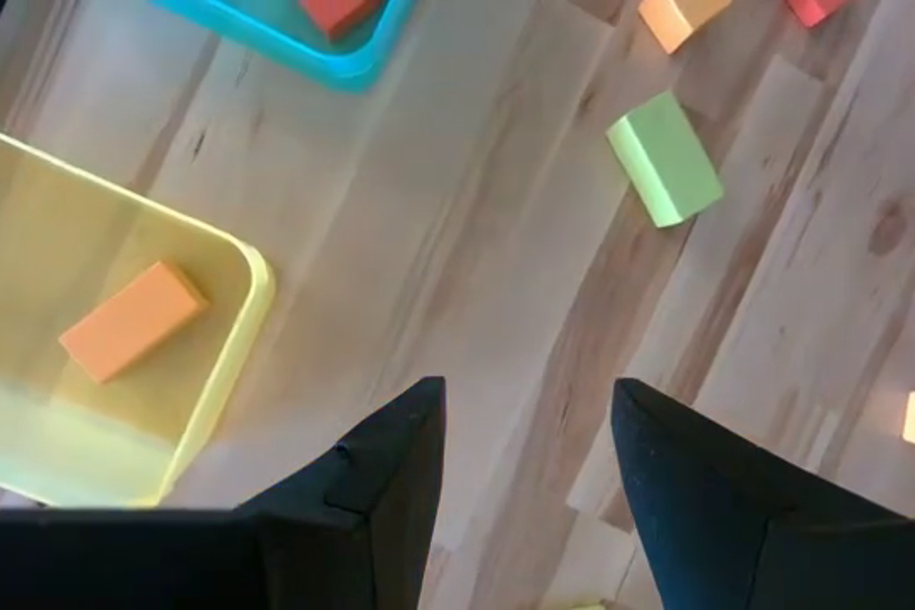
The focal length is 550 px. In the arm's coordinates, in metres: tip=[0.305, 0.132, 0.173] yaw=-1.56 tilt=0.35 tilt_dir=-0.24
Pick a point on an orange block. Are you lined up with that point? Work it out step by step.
Orange block: pixel (158, 304)
Spot straight below the gripper: (478, 343)
Offset right in the image ≈ -0.154 m
Offset up in the image ≈ 0.023 m
Image right, in the arm's axes = (cos(yaw), sin(yaw)) = (cos(-1.56), sin(-1.56)) = (0.011, -1.000)
Image up, in the arm's axes = (-sin(yaw), cos(yaw)) = (1.000, 0.011)
Move = offset right × image right + offset up × image up = -0.154 × (0.011, -1.000) + 0.023 × (1.000, 0.011) = (0.021, 0.154) m
New position = tip + move = (0.305, 0.132) + (0.021, 0.154) = (0.326, 0.286) m
Length of the move = √(0.021² + 0.154²) = 0.155 m
Lined up (within 0.02 m)? 0.155 ≥ 0.02, so no
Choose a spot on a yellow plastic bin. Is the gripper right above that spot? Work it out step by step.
Yellow plastic bin: pixel (83, 443)
Spot straight below the gripper: (478, 343)
Offset right in the image ≈ -0.200 m
Offset up in the image ≈ -0.047 m
Image right, in the arm's axes = (cos(yaw), sin(yaw)) = (cos(-1.56), sin(-1.56)) = (0.011, -1.000)
Image up, in the arm's axes = (-sin(yaw), cos(yaw)) = (1.000, 0.011)
Move = offset right × image right + offset up × image up = -0.200 × (0.011, -1.000) + (-0.047) × (1.000, 0.011) = (-0.049, 0.199) m
New position = tip + move = (0.305, 0.132) + (-0.049, 0.199) = (0.256, 0.331) m
Length of the move = √((-0.049)² + 0.199²) = 0.205 m
Lined up (within 0.02 m)? 0.205 ≥ 0.02, so no
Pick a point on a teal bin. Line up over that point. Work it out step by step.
Teal bin: pixel (271, 31)
Spot straight below the gripper: (478, 343)
Offset right in the image ≈ -0.086 m
Offset up in the image ≈ 0.130 m
Image right, in the arm's axes = (cos(yaw), sin(yaw)) = (cos(-1.56), sin(-1.56)) = (0.011, -1.000)
Image up, in the arm's axes = (-sin(yaw), cos(yaw)) = (1.000, 0.011)
Move = offset right × image right + offset up × image up = -0.086 × (0.011, -1.000) + 0.130 × (1.000, 0.011) = (0.129, 0.087) m
New position = tip + move = (0.305, 0.132) + (0.129, 0.087) = (0.434, 0.219) m
Length of the move = √(0.129² + 0.087²) = 0.156 m
Lined up already (within 0.02 m)? 0.156 ≥ 0.02, so no
